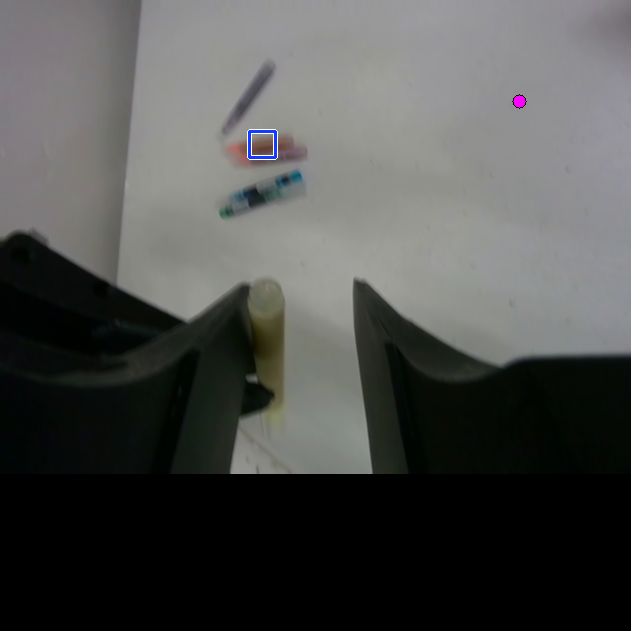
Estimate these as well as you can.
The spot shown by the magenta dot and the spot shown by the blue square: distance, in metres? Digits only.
0.251

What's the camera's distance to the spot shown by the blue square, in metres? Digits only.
0.415

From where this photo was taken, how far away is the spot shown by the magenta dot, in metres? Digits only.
0.252

